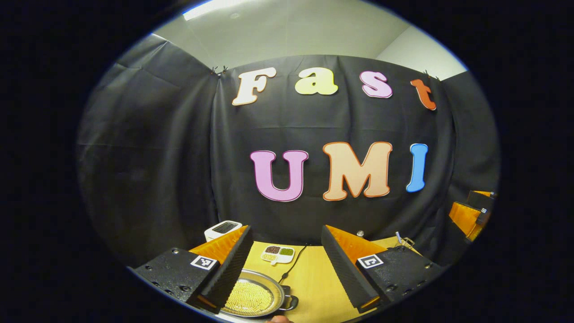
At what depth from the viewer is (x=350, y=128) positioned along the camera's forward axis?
25.06 inches

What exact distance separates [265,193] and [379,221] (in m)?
0.639

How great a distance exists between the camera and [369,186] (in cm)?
59.9

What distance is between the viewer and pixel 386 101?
0.565m

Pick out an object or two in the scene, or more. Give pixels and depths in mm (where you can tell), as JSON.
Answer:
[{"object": "white toaster", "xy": [222, 229], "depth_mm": 591}, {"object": "wooden table", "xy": [314, 282]}, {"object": "divided dish", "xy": [277, 254], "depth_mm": 574}, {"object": "pot", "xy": [254, 299]}, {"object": "small side handle", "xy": [289, 303]}, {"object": "dark cable", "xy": [293, 264]}]

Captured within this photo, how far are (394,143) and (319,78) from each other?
22.11 inches

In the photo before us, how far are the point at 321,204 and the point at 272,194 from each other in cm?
25.7

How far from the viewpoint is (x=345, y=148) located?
2.047ft

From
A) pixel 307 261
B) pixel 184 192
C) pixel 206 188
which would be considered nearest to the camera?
pixel 307 261

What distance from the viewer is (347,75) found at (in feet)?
2.024

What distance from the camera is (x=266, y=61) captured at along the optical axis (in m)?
0.727

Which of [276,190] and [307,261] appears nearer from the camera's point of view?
[307,261]

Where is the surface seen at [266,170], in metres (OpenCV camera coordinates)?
(-0.110, 0.041, 0.732)

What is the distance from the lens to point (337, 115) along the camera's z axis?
0.645 metres

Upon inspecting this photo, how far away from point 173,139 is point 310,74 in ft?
2.804

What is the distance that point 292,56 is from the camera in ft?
2.273

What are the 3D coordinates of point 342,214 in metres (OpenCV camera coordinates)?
(0.280, 0.297, 0.650)

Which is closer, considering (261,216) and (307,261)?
(307,261)
